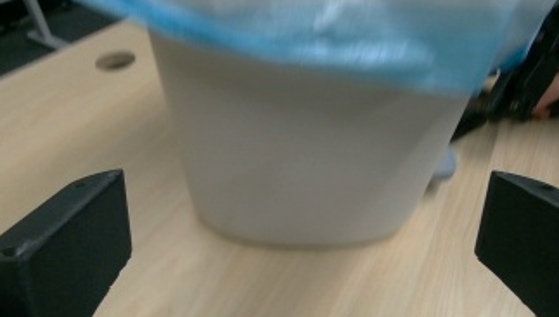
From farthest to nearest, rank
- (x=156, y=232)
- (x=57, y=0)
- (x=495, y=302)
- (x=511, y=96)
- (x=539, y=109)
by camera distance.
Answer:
1. (x=57, y=0)
2. (x=539, y=109)
3. (x=511, y=96)
4. (x=156, y=232)
5. (x=495, y=302)

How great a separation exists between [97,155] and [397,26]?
303mm

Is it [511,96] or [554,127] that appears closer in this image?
[511,96]

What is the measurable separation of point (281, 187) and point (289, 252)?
0.217ft

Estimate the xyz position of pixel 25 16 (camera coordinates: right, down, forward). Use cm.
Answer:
(-147.6, -82.3, 212.7)

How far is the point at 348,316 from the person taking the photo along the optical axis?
0.239m

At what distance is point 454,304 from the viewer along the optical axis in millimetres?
246

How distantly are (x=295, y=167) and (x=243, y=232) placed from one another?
0.078 m

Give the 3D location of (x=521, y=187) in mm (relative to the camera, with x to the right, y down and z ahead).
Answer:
(53, 7, 84)

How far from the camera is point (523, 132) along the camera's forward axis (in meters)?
0.377

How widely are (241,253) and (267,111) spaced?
12.4cm

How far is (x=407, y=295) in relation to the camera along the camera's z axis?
250 millimetres

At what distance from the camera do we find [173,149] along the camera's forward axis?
350 mm

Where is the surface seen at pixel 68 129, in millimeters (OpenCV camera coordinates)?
(-212, -30, 371)

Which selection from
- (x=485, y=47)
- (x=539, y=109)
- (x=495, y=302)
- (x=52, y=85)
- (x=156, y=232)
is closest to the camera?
(x=485, y=47)

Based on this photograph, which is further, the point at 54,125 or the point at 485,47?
the point at 54,125

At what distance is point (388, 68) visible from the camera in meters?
0.132

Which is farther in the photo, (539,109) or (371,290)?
(539,109)

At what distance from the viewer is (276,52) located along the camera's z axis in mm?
133

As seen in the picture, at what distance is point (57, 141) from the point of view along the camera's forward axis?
1.172ft

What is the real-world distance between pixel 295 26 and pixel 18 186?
0.302 metres

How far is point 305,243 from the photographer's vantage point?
0.882 ft

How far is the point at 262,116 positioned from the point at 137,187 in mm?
171
